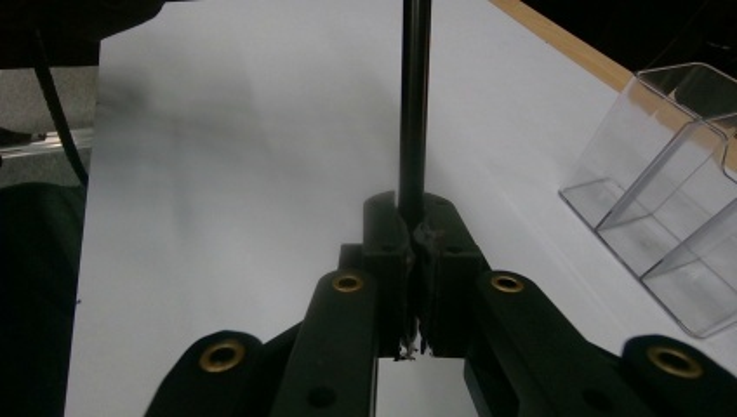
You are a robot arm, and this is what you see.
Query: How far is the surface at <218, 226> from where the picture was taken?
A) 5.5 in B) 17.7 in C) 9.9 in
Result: C
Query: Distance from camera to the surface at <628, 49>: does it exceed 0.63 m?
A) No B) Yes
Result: B
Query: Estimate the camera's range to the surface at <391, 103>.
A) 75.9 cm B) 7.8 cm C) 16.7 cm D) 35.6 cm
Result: D
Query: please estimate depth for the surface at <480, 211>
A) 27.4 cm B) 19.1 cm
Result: A
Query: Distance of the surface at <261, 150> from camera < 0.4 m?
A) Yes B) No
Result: A
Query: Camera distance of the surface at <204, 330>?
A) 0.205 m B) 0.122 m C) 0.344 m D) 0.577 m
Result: A
